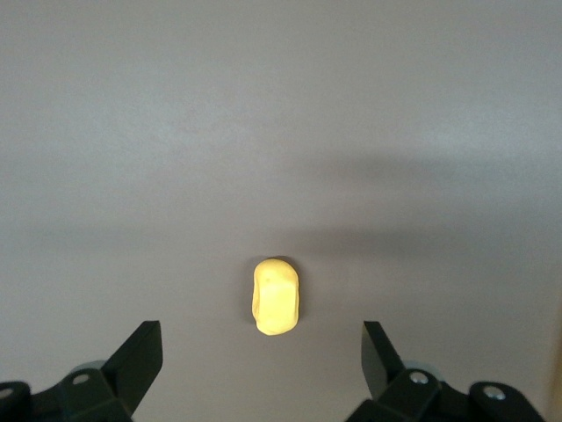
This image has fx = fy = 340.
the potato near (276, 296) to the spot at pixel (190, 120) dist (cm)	22.3
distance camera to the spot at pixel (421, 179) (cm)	39.6
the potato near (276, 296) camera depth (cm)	38.0
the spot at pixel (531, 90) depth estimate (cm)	37.3
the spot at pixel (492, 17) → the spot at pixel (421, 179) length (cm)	18.4
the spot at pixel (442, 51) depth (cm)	36.8
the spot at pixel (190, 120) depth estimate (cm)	39.2
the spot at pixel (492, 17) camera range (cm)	36.0
